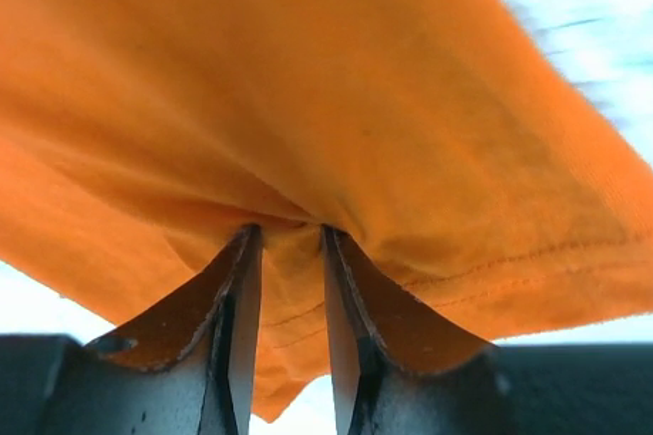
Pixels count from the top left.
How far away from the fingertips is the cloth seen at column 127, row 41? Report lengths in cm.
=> 7 centimeters.
